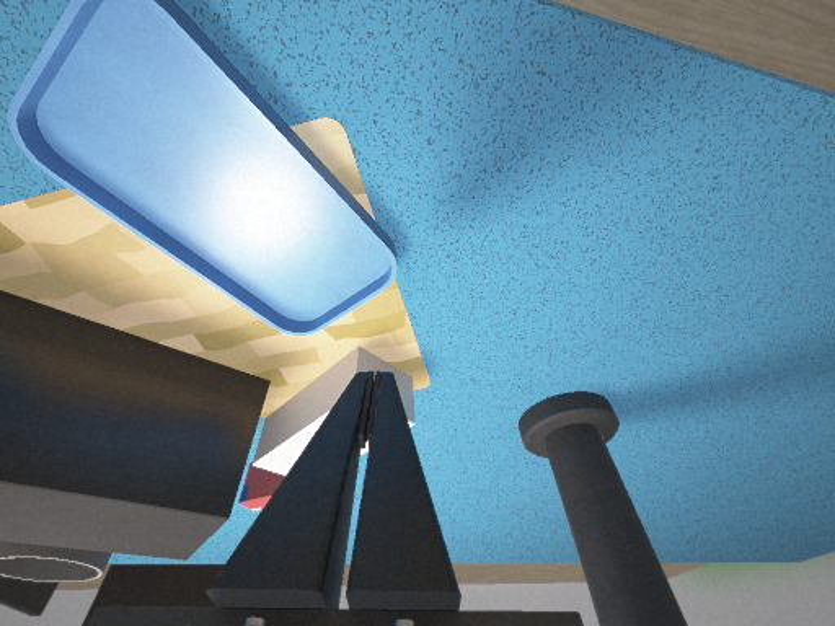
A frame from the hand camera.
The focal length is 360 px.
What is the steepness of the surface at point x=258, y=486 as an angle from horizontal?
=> 90 degrees
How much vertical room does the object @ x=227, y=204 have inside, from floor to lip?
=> 1 cm
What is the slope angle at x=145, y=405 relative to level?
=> 90 degrees
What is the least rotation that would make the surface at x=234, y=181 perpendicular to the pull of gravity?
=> 0 degrees
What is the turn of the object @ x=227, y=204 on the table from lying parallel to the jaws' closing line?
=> 54 degrees
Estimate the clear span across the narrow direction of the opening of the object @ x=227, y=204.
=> 9 cm
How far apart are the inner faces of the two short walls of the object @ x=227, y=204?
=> 16 cm
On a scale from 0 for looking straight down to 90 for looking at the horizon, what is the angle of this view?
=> 42 degrees
